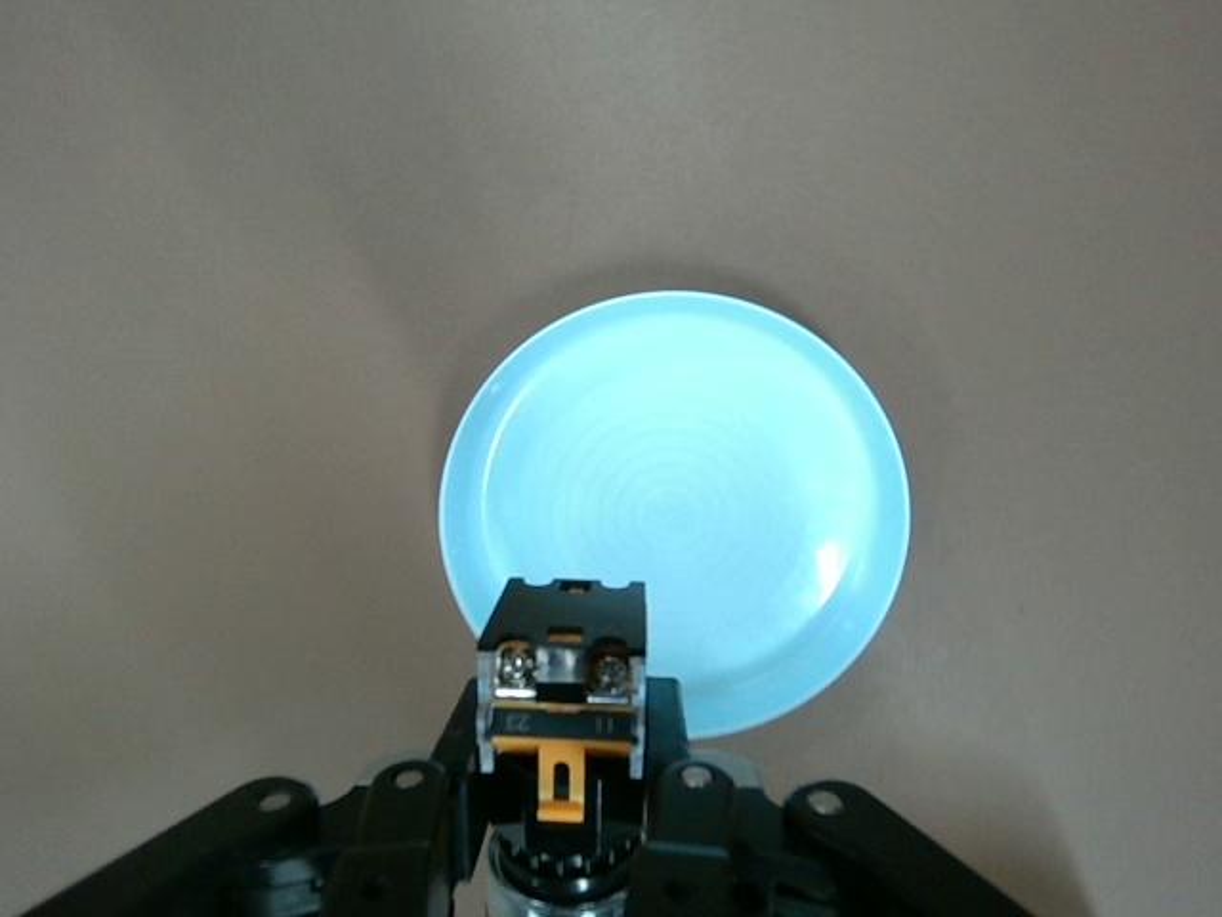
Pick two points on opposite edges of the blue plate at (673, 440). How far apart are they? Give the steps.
Physical span ≈ 18.5 cm
Opposite edges: (474, 399), (890, 600)
Apparent span = √((890 − 474)² + (600 − 399)²) = 462 px
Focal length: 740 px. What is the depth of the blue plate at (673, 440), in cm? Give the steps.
Distance from the camera = focal length × physical span / apparent span = 740 × 18.5 / 462 = 29.6 cm
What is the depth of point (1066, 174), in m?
0.274
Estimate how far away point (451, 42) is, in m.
0.273
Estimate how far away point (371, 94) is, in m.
0.279
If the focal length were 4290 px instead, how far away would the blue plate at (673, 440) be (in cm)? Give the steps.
Distance from the camera = focal length × physical span / apparent span = 4290 × 18.5 / 462 = 171.8 cm
